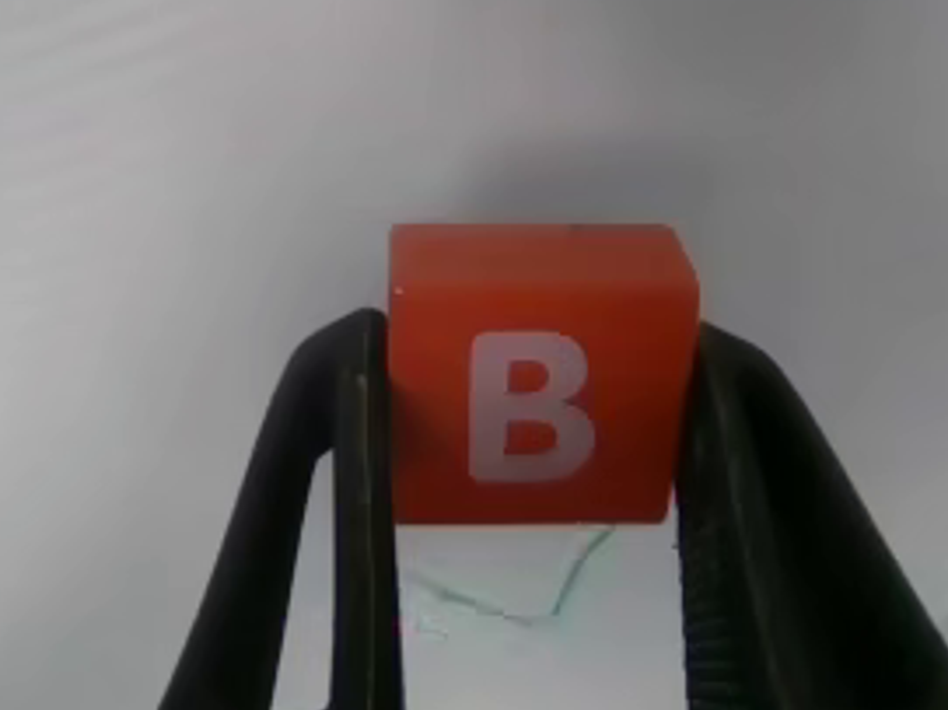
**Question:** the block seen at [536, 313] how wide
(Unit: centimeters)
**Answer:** ~3.0 centimeters

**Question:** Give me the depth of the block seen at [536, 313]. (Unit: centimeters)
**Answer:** ~11.2 centimeters

